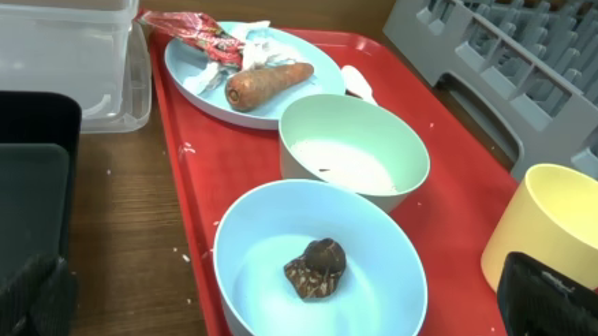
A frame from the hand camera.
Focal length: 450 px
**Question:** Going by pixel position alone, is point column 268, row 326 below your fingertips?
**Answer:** Yes.

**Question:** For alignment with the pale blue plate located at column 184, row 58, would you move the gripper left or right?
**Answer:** Left!

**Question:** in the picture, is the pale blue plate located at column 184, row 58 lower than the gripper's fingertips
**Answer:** No.

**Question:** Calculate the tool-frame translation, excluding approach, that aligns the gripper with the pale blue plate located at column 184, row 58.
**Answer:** Go 10.2 cm left and 6.7 cm down.

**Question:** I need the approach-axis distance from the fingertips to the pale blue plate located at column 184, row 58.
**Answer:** That'd be 35.0 cm.

